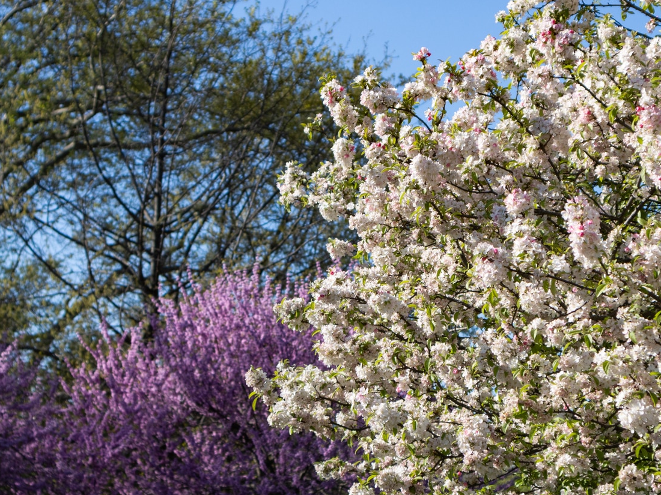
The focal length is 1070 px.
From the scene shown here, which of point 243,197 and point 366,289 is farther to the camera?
point 243,197

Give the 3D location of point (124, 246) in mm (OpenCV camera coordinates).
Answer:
(-3356, -12, 17551)

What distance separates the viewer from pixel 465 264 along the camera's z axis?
245 inches

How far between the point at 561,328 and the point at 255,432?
727 centimetres

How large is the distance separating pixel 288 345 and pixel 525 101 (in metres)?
7.20

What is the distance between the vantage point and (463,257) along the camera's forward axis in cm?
619

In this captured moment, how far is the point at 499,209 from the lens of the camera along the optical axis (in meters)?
5.99

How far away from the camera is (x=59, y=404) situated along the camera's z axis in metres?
15.6

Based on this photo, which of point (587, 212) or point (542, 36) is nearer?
point (587, 212)

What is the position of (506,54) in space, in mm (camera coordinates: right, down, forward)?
(1076, -1181, 6499)

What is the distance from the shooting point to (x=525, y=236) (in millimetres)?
5344

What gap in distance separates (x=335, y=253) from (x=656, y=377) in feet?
10.7

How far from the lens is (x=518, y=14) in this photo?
6.77 metres

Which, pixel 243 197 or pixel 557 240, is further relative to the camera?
pixel 243 197

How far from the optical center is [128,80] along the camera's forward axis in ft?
59.3

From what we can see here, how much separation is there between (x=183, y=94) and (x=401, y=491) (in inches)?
459

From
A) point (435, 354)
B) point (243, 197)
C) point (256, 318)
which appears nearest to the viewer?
point (435, 354)

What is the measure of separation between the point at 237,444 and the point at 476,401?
21.1 ft

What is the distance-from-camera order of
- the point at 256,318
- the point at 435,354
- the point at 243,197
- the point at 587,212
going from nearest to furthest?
1. the point at 587,212
2. the point at 435,354
3. the point at 256,318
4. the point at 243,197

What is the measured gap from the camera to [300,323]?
24.4 feet

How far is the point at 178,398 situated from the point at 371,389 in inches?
249

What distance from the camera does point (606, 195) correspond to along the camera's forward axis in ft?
19.8

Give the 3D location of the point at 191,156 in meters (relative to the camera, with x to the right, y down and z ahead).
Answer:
(-2.37, -1.57, 18.41)
